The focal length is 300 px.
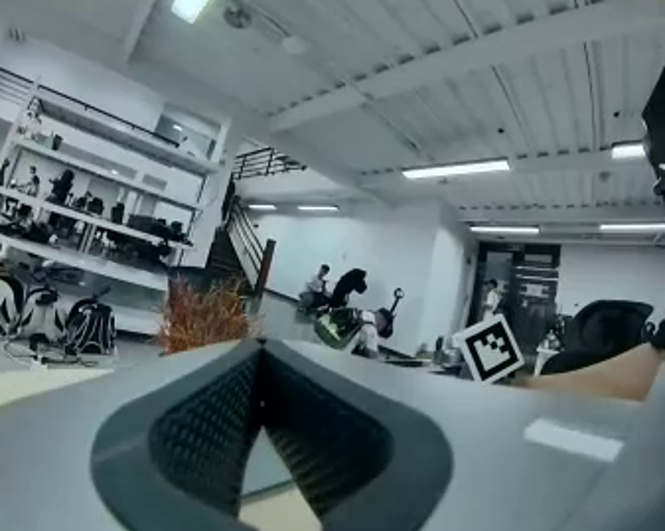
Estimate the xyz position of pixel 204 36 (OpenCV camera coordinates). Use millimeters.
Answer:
(-1073, -2028, 1962)

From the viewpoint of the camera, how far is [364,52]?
207.1cm

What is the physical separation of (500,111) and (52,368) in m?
4.14

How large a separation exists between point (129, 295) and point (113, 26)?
9.856 ft

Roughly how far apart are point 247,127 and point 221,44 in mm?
1238

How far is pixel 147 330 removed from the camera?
2407mm

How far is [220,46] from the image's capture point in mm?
2103

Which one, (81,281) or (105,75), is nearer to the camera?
(81,281)

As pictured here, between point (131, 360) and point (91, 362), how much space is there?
35.8cm

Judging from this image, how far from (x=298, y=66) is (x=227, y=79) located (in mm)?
911

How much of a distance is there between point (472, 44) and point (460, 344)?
2.31 m

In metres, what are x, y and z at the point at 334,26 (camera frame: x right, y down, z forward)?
(0.106, -1.772, 1.813)

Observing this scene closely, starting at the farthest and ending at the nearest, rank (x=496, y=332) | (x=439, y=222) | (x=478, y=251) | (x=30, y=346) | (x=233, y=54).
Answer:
(x=478, y=251) > (x=439, y=222) > (x=233, y=54) > (x=30, y=346) > (x=496, y=332)

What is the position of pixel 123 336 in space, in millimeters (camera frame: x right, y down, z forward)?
(-1856, 755, 2349)

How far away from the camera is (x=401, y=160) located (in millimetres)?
4098

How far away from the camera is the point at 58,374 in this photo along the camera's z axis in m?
0.43

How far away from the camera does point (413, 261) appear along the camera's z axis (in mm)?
5094

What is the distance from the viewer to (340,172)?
178.78 inches

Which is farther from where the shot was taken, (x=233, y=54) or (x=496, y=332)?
(x=233, y=54)

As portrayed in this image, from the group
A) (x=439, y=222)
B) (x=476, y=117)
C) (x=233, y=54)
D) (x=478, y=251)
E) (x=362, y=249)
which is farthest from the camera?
(x=478, y=251)

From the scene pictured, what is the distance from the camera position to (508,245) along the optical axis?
5991mm

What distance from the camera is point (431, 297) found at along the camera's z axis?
5.05 meters
